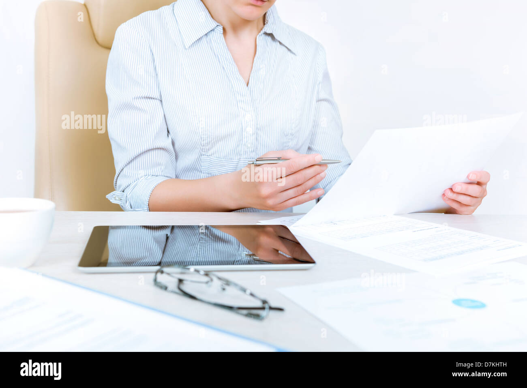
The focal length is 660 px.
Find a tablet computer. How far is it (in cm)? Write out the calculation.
Position in the image: (193, 247)
Endpoints: (86, 247), (305, 249)
Size in pixels = √((305 − 86)² + (249 − 247)²) = 219 px
Physical size ≈ 23.2 cm
Depth = focal length × physical size / size in pixels = 660 × 23.2 / 219 = 69.9 cm
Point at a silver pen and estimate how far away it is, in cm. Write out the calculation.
Position in the image: (280, 159)
Endpoints: (249, 161), (340, 161)
Size in pixels = 340 − 249 = 91 px
Physical size ≈ 11.6 cm
Depth = focal length × physical size / size in pixels = 660 × 11.6 / 91 = 84.1 cm
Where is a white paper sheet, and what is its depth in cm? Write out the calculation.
Position in the image: (410, 170)
Endpoints: (295, 224), (519, 116)
Size in pixels = √((519 − 295)² + (224 − 116)²) = 249 px
Physical size ≈ 32.6 cm
Depth = focal length × physical size / size in pixels = 660 × 32.6 / 249 = 86.4 cm
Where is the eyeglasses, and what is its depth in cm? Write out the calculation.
Position in the image: (212, 291)
Endpoints: (156, 272), (282, 310)
Size in pixels = √((282 − 156)² + (310 − 272)²) = 132 px
Physical size ≈ 11.7 cm
Depth = focal length × physical size / size in pixels = 660 × 11.7 / 132 = 58.5 cm
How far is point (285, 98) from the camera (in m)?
1.208
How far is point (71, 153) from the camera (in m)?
1.168
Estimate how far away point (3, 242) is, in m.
0.610
